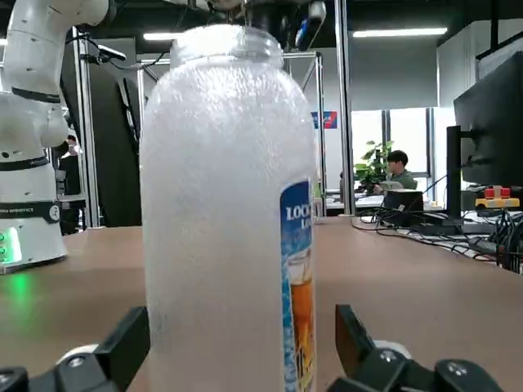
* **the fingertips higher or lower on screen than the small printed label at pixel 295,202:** Lower
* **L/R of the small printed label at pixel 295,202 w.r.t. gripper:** Right
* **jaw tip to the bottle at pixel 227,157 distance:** 76 mm
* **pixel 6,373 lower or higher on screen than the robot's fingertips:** Lower
